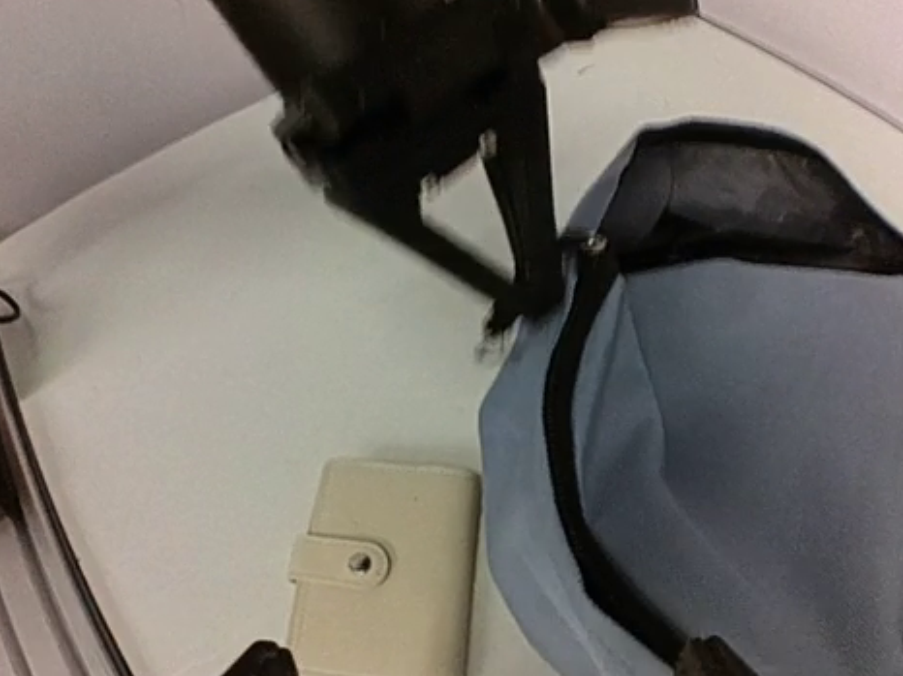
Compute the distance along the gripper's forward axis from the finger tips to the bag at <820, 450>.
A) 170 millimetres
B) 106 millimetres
A
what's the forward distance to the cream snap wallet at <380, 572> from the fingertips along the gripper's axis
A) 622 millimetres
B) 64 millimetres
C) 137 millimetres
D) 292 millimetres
C
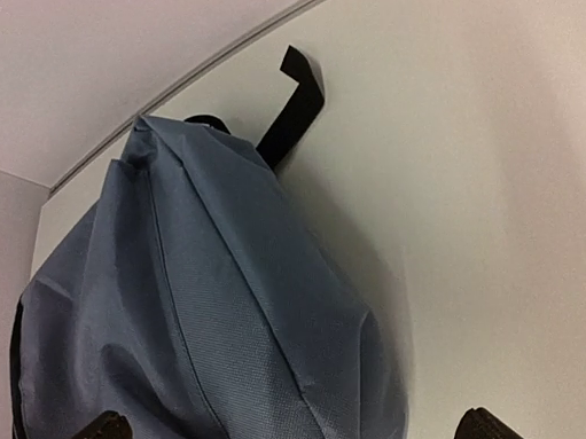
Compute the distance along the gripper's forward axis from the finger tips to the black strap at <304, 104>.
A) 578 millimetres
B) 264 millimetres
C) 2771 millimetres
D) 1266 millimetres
B
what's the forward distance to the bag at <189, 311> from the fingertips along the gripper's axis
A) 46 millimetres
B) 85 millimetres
B
